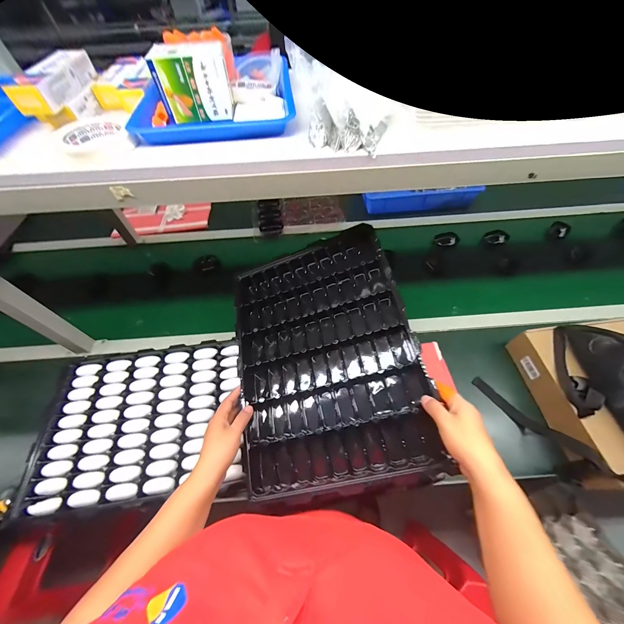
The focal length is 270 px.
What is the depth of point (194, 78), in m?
0.39
